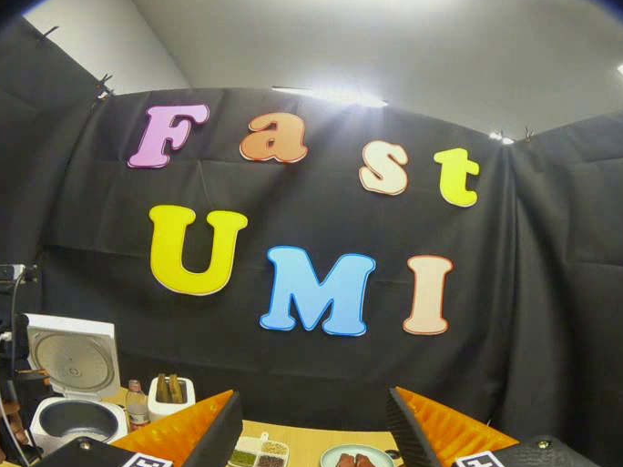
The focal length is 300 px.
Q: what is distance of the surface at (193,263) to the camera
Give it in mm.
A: around 849 millimetres
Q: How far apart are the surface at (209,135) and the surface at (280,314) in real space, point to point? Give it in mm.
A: around 744 millimetres
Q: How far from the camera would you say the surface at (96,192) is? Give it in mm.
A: around 833 millimetres
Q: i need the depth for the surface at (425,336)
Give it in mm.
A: around 868 millimetres
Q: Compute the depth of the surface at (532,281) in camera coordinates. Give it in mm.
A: around 788 millimetres
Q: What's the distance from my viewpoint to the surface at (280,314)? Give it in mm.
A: around 854 millimetres
